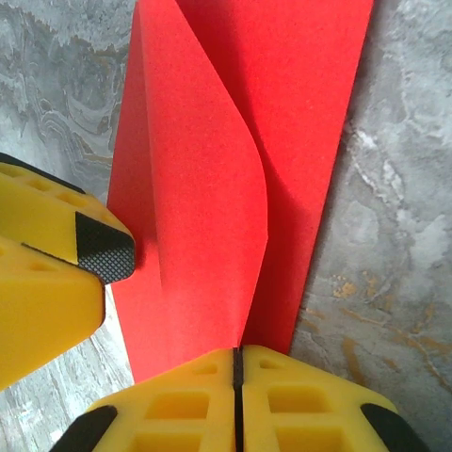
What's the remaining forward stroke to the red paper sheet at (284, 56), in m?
Looks like 0.019 metres.
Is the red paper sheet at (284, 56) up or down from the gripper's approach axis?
It's up.
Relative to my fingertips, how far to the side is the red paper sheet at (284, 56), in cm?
1.0 centimetres to the right, more or less.
